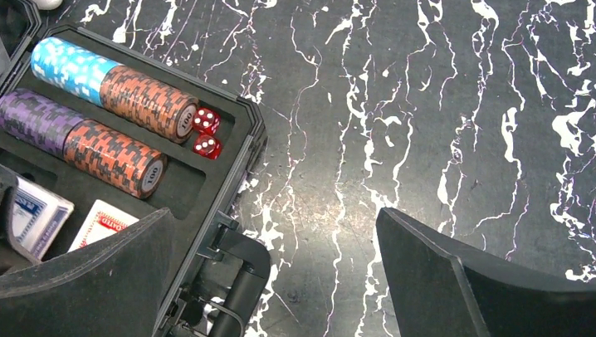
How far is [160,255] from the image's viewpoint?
127 mm

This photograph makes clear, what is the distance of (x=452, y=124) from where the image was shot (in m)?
0.341

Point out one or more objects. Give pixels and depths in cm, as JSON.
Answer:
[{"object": "case handle", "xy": [240, 300], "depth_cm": 28.6}]

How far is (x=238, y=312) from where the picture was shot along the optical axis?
285 millimetres

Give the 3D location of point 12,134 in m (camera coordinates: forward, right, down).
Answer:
(0.276, -0.229, -0.027)

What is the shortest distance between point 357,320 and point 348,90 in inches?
8.15

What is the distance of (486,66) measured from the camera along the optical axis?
35.3 centimetres

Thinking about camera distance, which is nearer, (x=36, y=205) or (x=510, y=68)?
(x=36, y=205)

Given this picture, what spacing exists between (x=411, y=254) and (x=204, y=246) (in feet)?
0.617

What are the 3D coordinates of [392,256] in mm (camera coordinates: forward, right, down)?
(131, 34, 32)

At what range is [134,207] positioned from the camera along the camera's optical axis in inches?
10.52

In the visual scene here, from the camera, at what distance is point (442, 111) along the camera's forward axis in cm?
34.3

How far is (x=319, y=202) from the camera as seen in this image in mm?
325

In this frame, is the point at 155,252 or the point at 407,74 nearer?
the point at 155,252

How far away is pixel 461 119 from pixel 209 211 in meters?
0.243

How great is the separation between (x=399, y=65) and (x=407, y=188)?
12.0 cm

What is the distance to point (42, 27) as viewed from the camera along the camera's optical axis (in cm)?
35.5

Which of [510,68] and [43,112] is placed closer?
[43,112]
